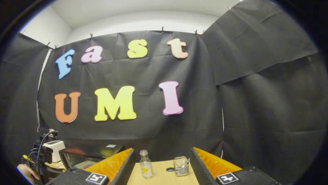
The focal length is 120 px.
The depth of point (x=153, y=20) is 1.15m.
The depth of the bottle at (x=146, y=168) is 0.43m.
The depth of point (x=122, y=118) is 0.81m.
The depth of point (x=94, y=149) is 0.44m.
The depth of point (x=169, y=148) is 0.78m.
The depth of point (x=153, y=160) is 0.74m.
